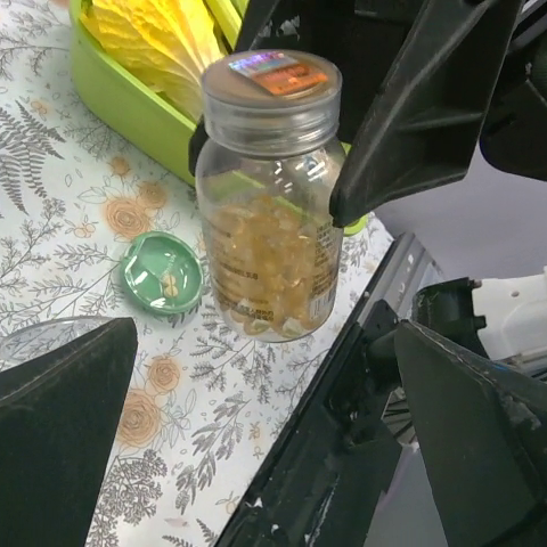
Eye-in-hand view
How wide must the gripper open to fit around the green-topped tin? I'd put it at 0.070 meters.
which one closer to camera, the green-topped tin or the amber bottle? The closer one is the amber bottle.
